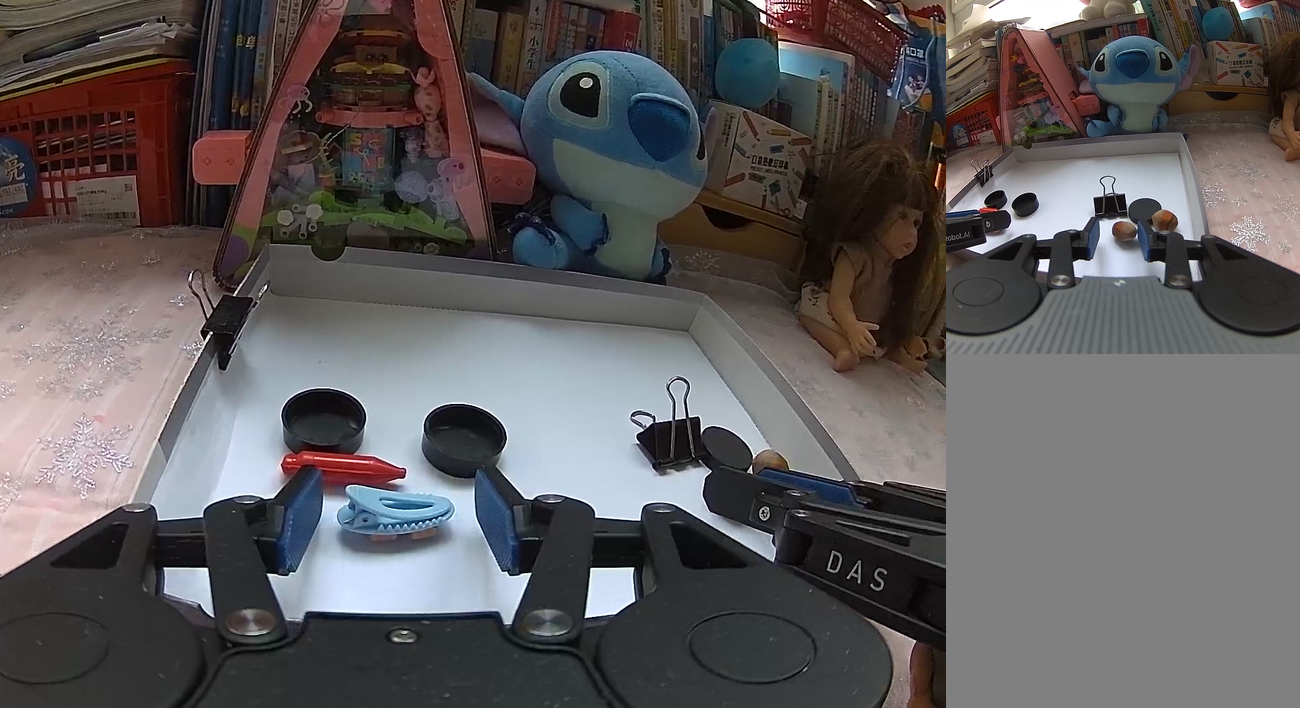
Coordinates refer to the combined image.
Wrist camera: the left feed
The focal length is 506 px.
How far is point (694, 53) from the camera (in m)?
0.385
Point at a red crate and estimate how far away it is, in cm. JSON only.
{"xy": [47, 153], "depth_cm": 32.2}
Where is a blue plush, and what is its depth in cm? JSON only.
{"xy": [607, 153], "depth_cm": 28.1}
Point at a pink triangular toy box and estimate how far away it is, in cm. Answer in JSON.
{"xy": [357, 132], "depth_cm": 28.5}
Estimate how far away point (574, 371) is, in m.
0.269
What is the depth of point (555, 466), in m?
0.208
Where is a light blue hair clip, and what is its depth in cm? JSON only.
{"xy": [396, 515], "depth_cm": 16.0}
